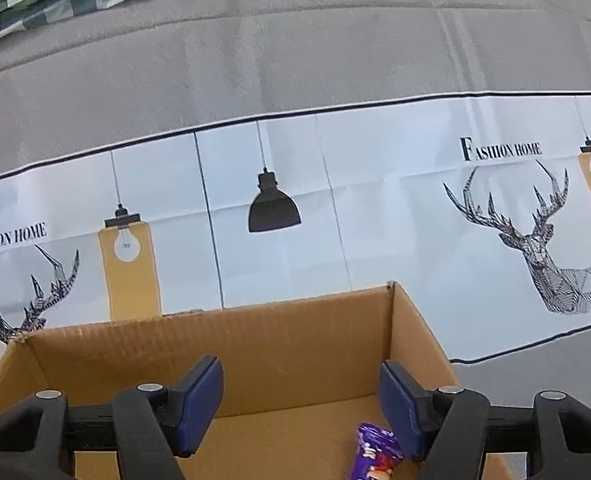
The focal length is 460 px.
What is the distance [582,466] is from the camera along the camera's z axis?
0.056 m

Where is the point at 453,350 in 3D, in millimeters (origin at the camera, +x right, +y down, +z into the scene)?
(161, 112, 442)

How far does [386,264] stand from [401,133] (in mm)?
153

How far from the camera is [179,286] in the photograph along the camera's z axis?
19.37 inches

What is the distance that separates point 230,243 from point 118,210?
0.133 meters

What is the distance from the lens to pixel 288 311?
0.302 m

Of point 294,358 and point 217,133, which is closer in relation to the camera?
point 294,358

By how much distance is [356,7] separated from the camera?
1.656 feet

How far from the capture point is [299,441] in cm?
31.6

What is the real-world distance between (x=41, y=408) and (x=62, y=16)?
507 millimetres

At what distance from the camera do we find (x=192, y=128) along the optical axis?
48.9 centimetres

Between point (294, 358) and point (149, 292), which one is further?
point (149, 292)

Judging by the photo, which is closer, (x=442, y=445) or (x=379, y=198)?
(x=442, y=445)

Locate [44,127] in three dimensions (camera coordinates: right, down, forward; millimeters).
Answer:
(-289, -132, 465)

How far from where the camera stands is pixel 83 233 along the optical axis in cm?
48.3

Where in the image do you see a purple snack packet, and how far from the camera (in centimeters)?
[375,466], 27.1 centimeters

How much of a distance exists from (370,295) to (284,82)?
0.295 metres

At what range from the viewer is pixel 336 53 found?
1.657ft
